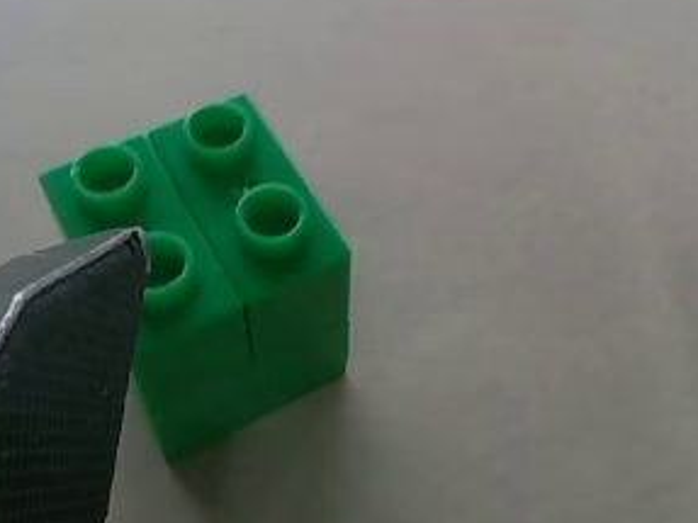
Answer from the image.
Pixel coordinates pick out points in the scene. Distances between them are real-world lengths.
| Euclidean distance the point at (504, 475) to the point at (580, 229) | 2 inches |
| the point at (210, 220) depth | 5 inches |
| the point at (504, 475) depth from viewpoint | 5 inches |
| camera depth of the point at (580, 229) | 6 inches |
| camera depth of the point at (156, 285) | 4 inches |
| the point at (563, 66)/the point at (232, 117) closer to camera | the point at (232, 117) |
